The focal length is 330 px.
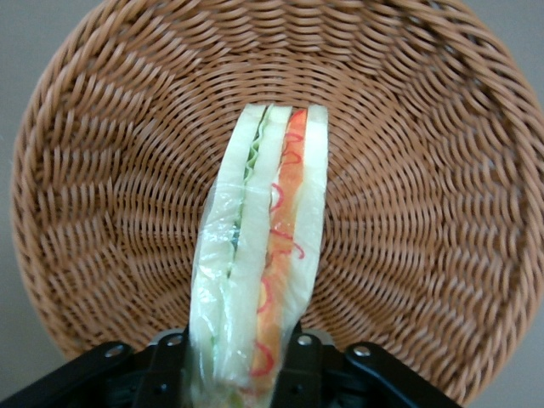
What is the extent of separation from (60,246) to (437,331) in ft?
0.78

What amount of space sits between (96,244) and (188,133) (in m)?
0.10

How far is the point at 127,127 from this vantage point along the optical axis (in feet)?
0.67

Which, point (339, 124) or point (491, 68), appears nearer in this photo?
point (491, 68)

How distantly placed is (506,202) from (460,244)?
0.124ft

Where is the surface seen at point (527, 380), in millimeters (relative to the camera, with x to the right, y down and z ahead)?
(186, 127, 242)

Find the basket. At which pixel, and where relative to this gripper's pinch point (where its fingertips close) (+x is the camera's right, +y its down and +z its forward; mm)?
(425,170), offset (108, -76, 44)

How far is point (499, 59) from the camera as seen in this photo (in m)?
0.15

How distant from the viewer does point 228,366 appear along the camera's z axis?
11.9 centimetres

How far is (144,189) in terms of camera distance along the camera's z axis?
21.6 centimetres

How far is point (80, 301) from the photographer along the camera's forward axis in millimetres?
205

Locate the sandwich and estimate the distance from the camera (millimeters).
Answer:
(264,256), 134 millimeters

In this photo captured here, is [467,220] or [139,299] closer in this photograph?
[467,220]

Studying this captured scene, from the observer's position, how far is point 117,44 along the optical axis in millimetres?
169

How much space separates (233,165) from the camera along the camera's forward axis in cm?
15.1

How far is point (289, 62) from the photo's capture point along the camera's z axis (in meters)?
0.20

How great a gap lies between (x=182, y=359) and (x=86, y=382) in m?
0.03

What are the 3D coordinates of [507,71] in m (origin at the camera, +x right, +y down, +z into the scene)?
(0.110, -0.064, 0.154)

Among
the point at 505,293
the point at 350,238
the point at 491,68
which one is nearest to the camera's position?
the point at 491,68
